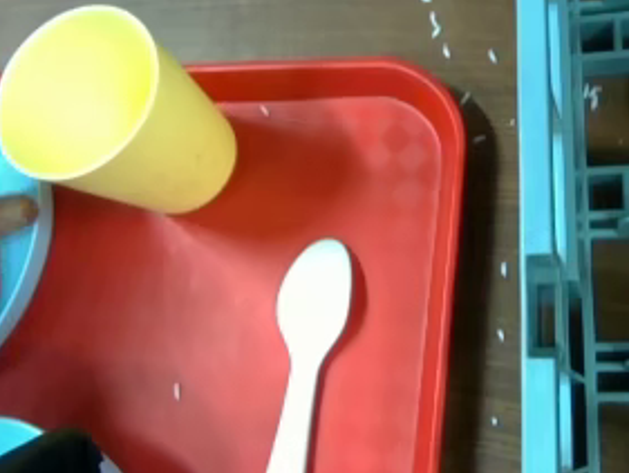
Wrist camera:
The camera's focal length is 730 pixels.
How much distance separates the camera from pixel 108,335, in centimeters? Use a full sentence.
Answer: Pixel 108,335 appears at a camera distance of 37.1 cm.
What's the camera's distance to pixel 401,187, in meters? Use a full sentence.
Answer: From the viewpoint of this photo, pixel 401,187 is 0.329 m away.
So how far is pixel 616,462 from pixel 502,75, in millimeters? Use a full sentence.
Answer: The real-world distance between pixel 616,462 and pixel 502,75 is approximately 174 mm.
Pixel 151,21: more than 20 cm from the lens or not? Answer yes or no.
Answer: yes
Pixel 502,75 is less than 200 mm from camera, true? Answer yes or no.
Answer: no
